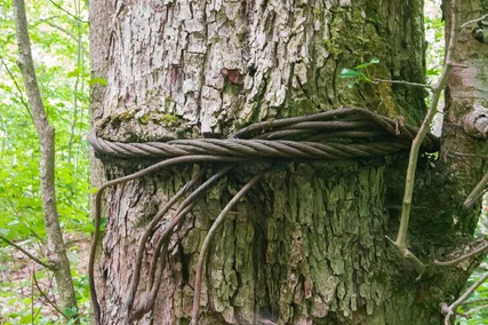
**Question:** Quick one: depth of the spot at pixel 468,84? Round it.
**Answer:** Looks like 87 centimeters.

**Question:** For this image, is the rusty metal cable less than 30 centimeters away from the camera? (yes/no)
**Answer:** No.

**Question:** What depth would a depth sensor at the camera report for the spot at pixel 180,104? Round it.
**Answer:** Estimated at 80 centimeters.

